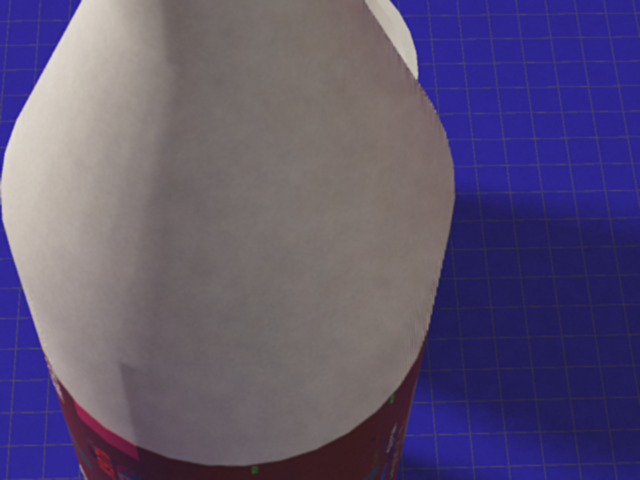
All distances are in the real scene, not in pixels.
The straight-line distance between the spot at pixel 538,72 and the spot at pixel 510,49 is 1.3 centimetres.
By my estimate, the spot at pixel 114,438 is 25.9 centimetres from the camera.
The spot at pixel 538,72 sits 48.4 centimetres from the camera.
Going straight from the spot at pixel 230,325 to the spot at pixel 445,478 covers 21.0 centimetres.
From the lens, the spot at pixel 445,478 is about 41.2 centimetres away.
The depth of the spot at pixel 510,49 is 48.9 centimetres.
